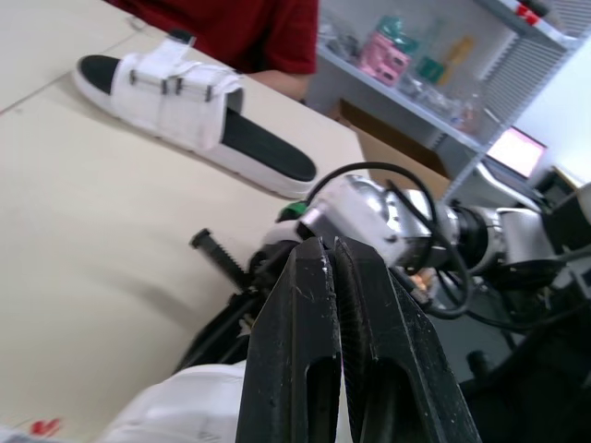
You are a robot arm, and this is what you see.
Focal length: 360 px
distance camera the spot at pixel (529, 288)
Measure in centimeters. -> 33.3 centimeters
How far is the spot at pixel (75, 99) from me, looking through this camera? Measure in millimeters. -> 335 millimeters
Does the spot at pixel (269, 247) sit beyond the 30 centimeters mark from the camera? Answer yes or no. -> No
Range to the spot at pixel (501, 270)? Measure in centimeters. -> 32.4 centimeters
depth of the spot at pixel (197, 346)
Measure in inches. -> 7.0 inches
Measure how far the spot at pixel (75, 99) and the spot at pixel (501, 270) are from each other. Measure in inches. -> 16.6 inches
